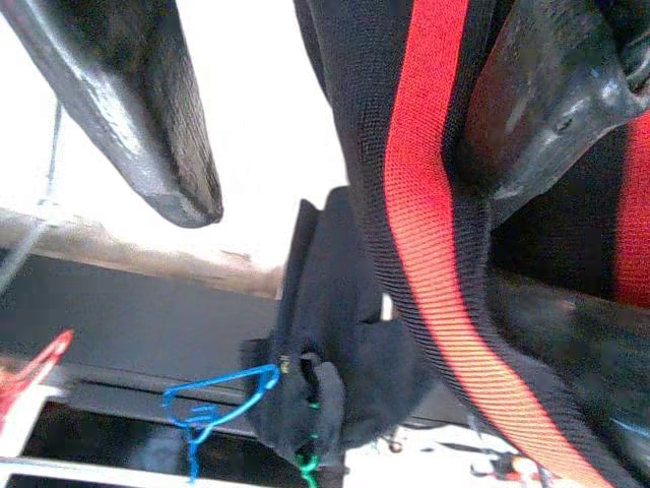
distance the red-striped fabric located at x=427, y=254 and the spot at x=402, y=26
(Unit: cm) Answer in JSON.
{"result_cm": 5.0}
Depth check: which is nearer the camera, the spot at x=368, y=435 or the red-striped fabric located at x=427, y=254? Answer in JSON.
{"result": "red-striped fabric located at x=427, y=254"}
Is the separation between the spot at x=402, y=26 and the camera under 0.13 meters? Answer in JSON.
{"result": true}
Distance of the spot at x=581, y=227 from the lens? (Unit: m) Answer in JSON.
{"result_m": 0.094}
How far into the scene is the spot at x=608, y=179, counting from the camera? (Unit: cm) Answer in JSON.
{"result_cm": 9.2}
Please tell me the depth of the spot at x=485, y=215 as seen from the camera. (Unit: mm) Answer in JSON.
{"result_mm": 75}
